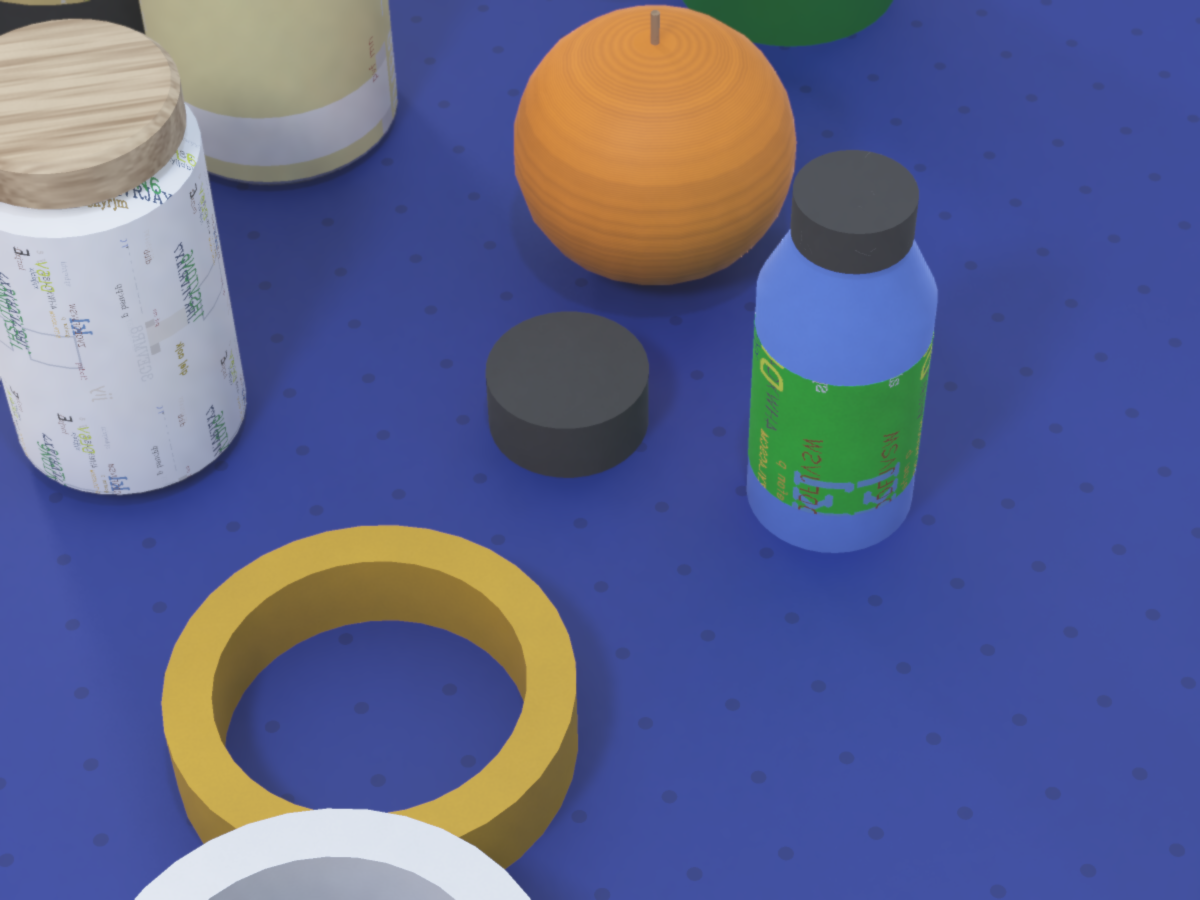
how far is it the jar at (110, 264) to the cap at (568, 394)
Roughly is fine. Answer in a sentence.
I'd say 13 cm.

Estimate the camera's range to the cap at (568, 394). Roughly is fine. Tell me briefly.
65 cm or so.

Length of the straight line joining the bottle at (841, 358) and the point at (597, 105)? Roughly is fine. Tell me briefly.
Looks like 12 cm.

